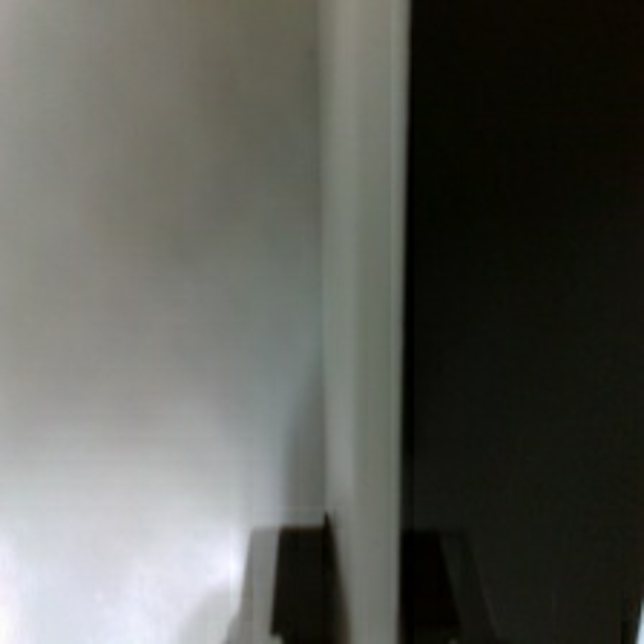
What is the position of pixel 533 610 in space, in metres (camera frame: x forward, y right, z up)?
(0.110, 0.050, -0.040)

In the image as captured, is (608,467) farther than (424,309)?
Yes

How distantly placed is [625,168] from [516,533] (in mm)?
49

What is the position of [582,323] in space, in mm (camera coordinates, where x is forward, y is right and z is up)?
(100, 56, -1)

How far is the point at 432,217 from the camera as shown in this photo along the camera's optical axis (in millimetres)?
85

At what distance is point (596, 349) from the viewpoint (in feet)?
0.33

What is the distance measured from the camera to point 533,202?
9.3 centimetres

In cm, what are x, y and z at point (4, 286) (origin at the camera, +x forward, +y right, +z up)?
(6.6, -4.7, 0.3)

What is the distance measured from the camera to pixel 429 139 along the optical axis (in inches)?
3.35

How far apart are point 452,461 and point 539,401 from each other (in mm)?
23

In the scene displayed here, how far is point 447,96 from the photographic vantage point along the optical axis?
0.09 meters

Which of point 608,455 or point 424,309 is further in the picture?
point 608,455

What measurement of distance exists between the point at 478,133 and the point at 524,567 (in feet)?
0.17

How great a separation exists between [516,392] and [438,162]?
34 millimetres

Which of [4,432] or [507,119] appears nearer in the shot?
[4,432]

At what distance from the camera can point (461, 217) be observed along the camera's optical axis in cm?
9.0

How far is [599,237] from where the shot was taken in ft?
0.32

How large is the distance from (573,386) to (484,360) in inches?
0.90

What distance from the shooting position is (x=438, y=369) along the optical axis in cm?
9.2

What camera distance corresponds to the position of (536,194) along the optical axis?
3.64 inches

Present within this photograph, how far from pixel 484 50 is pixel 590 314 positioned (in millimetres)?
42
